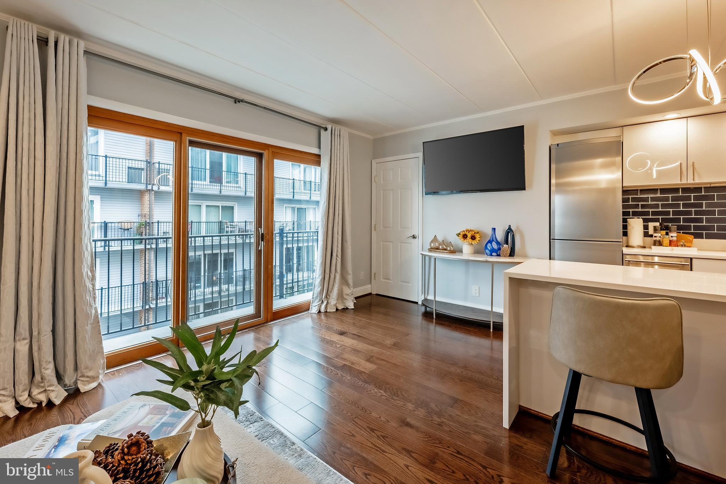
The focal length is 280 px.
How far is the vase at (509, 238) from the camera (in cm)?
320.0
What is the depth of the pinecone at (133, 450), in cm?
75.5
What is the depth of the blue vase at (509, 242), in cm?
320.0
